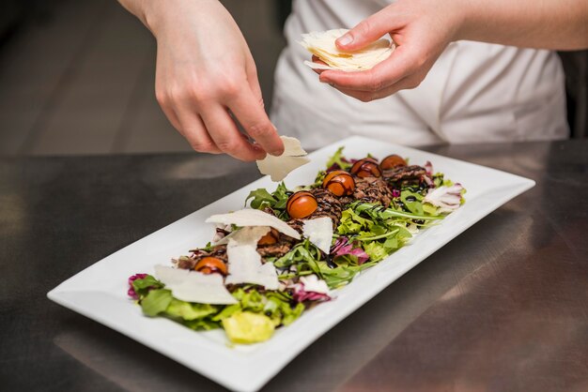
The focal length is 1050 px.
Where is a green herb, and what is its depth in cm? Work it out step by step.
Position in the image: (388, 212)
Endpoints: (349, 206), (444, 217)
Size in pixels = sqrt((444 - 349)^2 + (217 - 206)^2) = 96 px
Physical size ≈ 8.3 cm
Distance from the camera = focal length * physical size / size in pixels = 1050 * 8.3 / 96 = 90.8 cm
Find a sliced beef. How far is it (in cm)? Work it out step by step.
Position in the image: (202, 255)
Endpoints: (177, 263), (225, 250)
Size in pixels = sqrt((225 - 177)^2 + (263 - 250)^2) = 50 px
Physical size ≈ 4.1 cm
Distance from the camera = focal length * physical size / size in pixels = 1050 * 4.1 / 50 = 86.1 cm
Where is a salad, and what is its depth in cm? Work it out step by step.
Position in the image: (297, 247)
Endpoints: (145, 314), (443, 176)
Size in pixels = sqrt((443 - 145)^2 + (314 - 176)^2) = 328 px
Physical size ≈ 26.7 cm
Distance from the camera = focal length * physical size / size in pixels = 1050 * 26.7 / 328 = 85.5 cm
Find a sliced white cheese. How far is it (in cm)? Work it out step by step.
Position in the image: (254, 220)
Endpoints: (206, 219), (300, 234)
Size in pixels = sqrt((300 - 206)^2 + (234 - 219)^2) = 95 px
Physical size ≈ 7.7 cm
Distance from the camera = focal length * physical size / size in pixels = 1050 * 7.7 / 95 = 85.1 cm
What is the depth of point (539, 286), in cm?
85.6
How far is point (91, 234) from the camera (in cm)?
96.1
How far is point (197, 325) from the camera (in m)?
0.77
